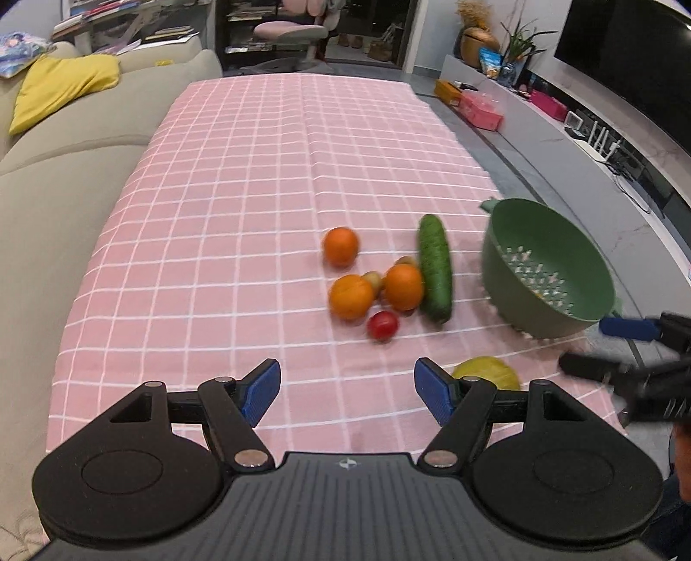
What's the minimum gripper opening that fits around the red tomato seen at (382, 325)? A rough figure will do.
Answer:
3 cm.
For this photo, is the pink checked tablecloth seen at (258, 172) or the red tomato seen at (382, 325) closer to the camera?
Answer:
The red tomato.
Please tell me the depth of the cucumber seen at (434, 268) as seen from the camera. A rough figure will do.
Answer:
33 cm.
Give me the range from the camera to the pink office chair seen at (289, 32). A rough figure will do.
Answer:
149 cm.
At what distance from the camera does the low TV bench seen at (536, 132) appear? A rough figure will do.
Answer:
148 cm.
